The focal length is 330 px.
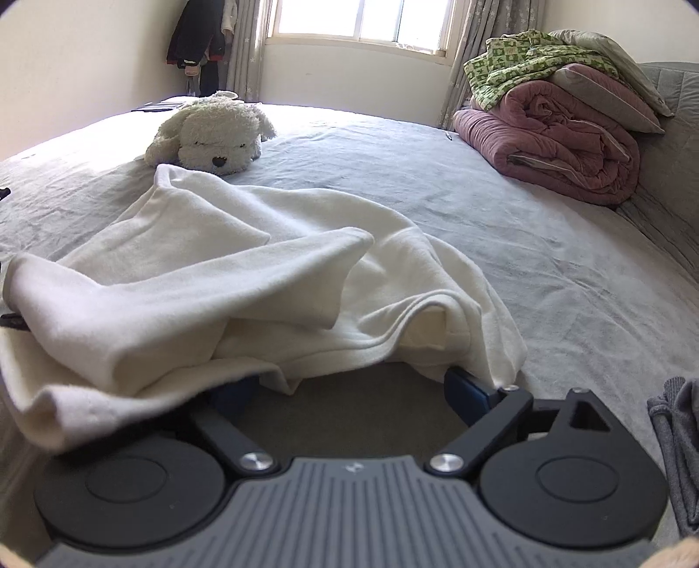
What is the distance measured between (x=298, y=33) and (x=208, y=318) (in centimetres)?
274.8

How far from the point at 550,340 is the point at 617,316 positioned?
151 millimetres

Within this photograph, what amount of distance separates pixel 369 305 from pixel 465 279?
2.53 inches

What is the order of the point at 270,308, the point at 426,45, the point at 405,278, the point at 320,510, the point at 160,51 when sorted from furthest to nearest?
the point at 426,45 > the point at 160,51 > the point at 405,278 > the point at 270,308 > the point at 320,510

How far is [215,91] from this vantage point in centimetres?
210.1

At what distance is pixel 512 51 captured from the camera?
79.1cm

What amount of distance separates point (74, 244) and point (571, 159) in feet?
3.486

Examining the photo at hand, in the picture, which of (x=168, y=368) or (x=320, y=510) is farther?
(x=168, y=368)

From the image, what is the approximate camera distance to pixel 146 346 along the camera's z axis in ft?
0.256

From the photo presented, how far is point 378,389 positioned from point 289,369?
66 millimetres

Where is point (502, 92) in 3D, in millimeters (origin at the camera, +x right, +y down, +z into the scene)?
(427, -556, 722)

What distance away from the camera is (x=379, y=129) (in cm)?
97.2

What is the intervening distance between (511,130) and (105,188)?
93.9 cm

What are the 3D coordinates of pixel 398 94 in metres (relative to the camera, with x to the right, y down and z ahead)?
(0.351, -1.449, 2.087)

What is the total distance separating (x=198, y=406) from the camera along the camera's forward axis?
78mm

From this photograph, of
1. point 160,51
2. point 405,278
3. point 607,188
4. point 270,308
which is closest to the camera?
point 270,308

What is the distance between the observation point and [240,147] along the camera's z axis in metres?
0.441

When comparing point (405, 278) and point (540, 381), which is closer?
point (405, 278)

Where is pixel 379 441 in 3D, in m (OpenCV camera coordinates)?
(0.014, 0.075, 0.149)

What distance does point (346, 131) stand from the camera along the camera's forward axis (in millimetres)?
844

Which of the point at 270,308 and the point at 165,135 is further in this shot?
the point at 165,135

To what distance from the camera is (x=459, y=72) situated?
179.6 cm

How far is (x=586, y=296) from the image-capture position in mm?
303
